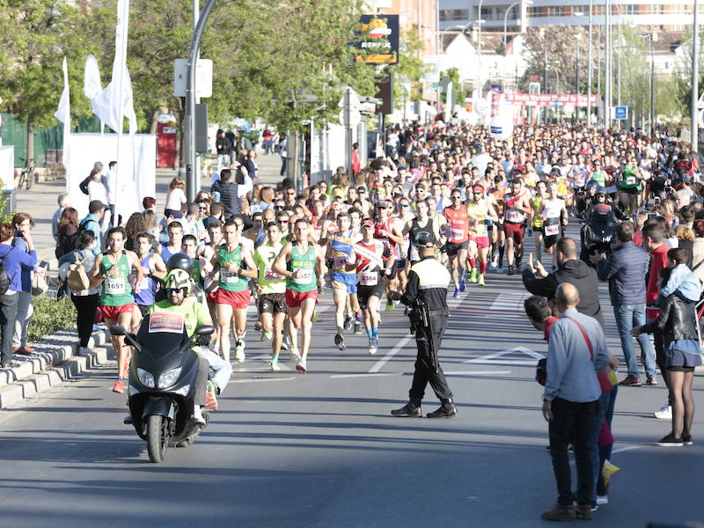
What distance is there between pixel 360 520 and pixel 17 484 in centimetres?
273

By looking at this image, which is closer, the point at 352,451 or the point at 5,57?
the point at 352,451

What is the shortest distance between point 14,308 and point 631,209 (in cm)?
2089

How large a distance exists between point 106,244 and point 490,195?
29.1ft

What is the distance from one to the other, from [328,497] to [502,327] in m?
9.41

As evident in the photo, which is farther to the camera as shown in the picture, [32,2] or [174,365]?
[32,2]

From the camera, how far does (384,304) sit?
21.6 m

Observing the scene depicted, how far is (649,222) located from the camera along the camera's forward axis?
43.1 ft

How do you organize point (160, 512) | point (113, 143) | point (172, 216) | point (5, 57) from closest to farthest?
point (160, 512) < point (172, 216) < point (113, 143) < point (5, 57)

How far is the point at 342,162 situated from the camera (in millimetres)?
50655

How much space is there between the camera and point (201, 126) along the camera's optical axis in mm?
22226

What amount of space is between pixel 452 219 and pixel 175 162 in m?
32.6

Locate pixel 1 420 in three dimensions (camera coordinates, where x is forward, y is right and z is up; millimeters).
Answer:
(12224, -3181, -1417)

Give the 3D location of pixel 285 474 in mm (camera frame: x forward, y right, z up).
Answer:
(9780, -482, -1528)

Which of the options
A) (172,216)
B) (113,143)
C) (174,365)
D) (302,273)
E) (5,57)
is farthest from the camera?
(5,57)

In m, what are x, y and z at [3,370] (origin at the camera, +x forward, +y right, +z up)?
(13.74, -3.56, -1.09)

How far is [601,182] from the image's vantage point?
32.6 meters

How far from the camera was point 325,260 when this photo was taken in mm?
17483

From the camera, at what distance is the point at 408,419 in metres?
11.9

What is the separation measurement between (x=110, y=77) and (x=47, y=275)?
720 inches

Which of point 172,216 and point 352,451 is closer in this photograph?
point 352,451

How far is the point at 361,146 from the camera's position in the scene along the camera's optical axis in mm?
50845

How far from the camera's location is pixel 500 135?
62.7 m
